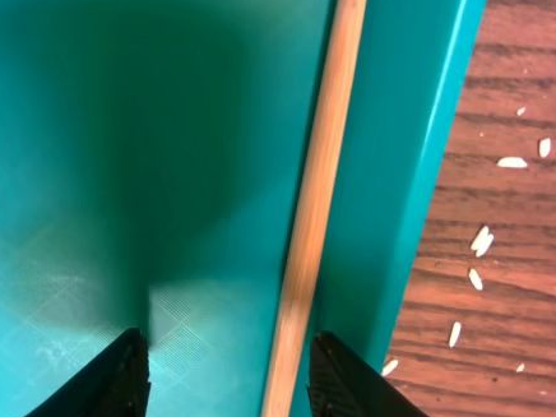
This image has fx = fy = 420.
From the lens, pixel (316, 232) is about 9.4 cm away.
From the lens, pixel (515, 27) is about 9.3 cm away.
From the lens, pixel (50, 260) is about 8.7 cm away.
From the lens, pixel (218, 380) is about 10.5 cm away.
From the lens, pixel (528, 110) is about 10.0 cm away.
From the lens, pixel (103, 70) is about 7.7 cm away.
